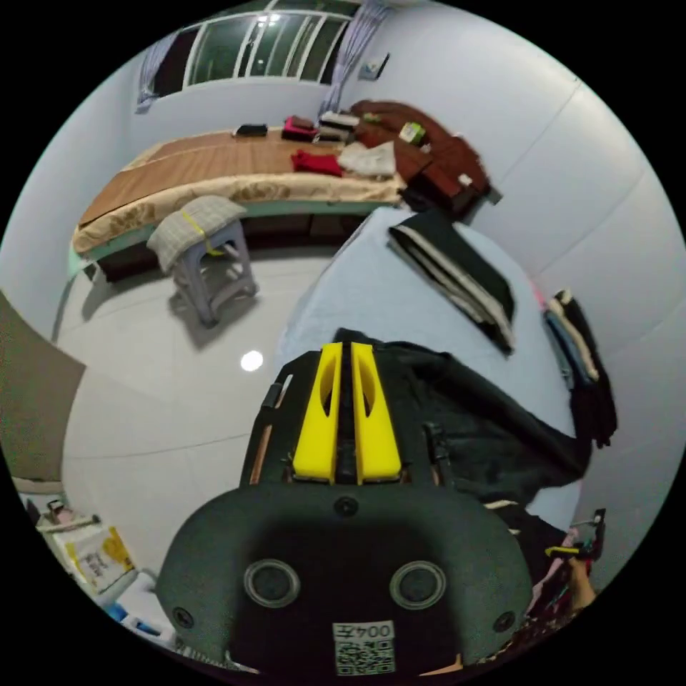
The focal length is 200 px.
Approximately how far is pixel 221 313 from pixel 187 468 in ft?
3.016

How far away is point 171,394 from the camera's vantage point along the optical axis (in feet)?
2.790

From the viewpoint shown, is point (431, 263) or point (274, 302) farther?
point (274, 302)

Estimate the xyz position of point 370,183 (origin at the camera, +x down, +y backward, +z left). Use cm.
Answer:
(-118.8, -113.2, -16.4)

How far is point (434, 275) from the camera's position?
41.4 cm

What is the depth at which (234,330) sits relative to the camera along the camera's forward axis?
3.565ft

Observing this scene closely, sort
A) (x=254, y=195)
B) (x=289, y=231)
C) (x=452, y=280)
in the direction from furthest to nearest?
1. (x=289, y=231)
2. (x=254, y=195)
3. (x=452, y=280)

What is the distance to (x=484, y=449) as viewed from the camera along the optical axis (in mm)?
273

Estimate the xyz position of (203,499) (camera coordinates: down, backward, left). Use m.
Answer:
(0.760, -0.698, 0.740)

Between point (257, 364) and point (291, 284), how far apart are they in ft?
1.979

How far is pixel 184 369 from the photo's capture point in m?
0.920

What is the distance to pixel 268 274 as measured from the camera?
4.224ft

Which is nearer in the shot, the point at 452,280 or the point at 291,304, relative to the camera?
the point at 452,280

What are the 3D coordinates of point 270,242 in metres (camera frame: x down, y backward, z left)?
(-0.844, -1.373, 0.600)

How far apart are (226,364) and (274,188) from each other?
41.92 inches

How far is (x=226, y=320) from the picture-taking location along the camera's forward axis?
3.585 ft

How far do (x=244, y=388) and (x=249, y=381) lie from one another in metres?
0.048

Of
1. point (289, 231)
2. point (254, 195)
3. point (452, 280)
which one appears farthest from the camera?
point (289, 231)

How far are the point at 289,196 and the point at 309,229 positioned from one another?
0.413 metres

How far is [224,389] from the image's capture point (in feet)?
3.138

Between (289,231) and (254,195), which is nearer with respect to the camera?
(254,195)

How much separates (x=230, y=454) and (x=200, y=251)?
98.1 centimetres

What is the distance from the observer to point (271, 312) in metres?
1.193
